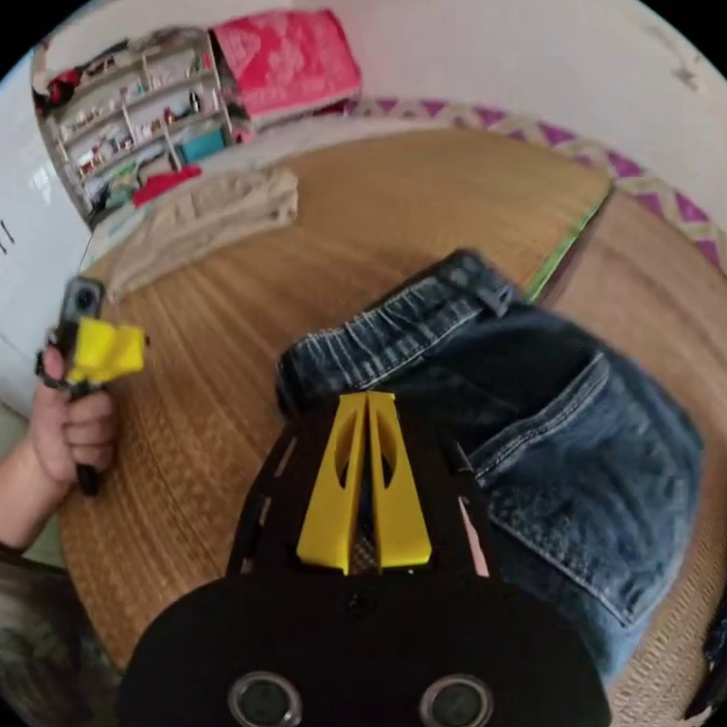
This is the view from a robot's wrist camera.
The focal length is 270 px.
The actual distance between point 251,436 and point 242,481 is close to 4.6 centimetres.
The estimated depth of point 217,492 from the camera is 22.0 centimetres.
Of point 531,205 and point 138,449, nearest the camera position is point 138,449.
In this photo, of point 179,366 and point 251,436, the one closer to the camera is point 251,436.
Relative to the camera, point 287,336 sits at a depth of 32.5 centimetres.
